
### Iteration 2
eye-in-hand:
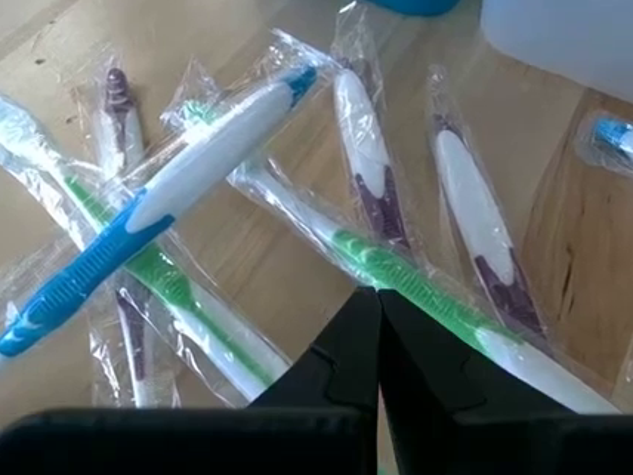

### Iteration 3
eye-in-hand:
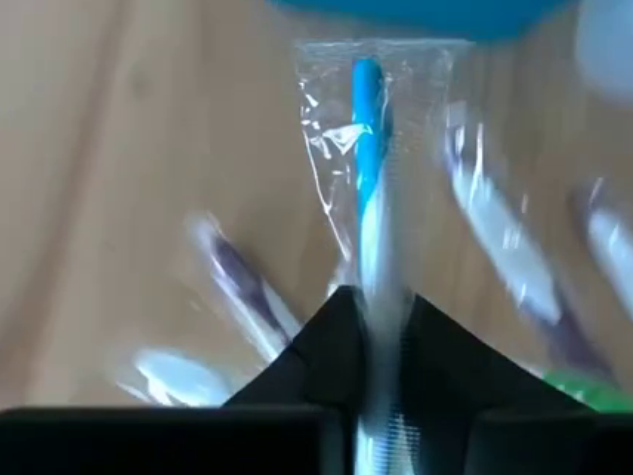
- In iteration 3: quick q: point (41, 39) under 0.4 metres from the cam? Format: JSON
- {"value": true}
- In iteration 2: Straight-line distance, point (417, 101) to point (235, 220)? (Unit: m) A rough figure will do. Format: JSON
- {"value_m": 0.09}
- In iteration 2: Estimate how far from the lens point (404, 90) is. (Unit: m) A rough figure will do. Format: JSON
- {"value_m": 0.20}
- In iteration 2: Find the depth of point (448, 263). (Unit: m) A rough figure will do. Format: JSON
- {"value_m": 0.15}
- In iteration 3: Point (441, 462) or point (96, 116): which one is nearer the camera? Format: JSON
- {"value": "point (441, 462)"}
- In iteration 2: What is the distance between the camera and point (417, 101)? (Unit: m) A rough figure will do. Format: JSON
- {"value_m": 0.19}
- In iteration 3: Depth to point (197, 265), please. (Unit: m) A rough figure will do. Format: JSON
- {"value_m": 0.18}
